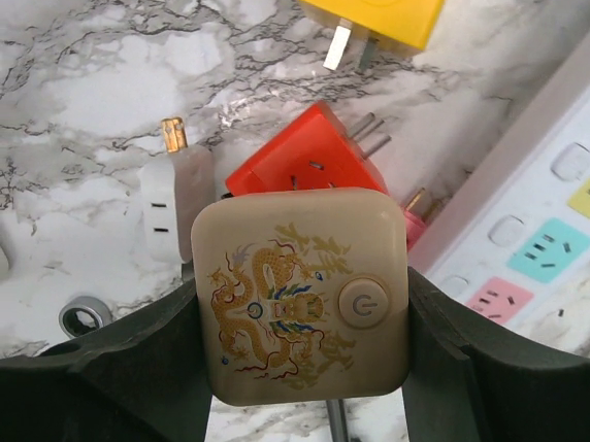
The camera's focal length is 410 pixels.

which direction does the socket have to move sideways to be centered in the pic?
left
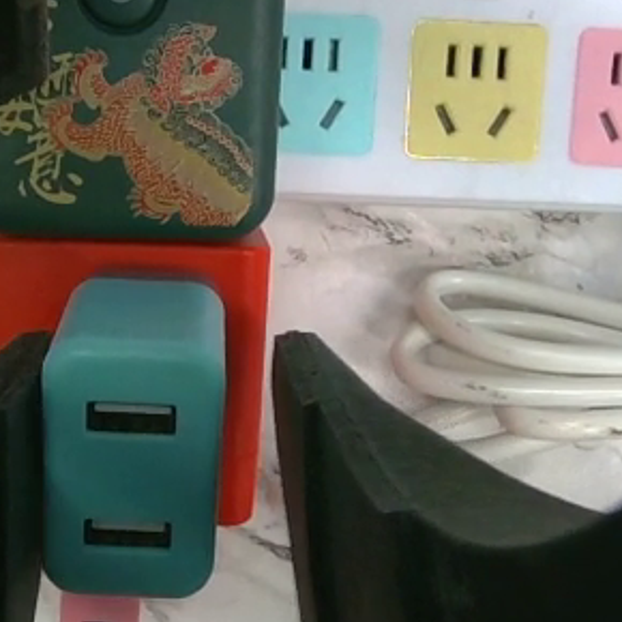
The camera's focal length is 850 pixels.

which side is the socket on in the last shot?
right
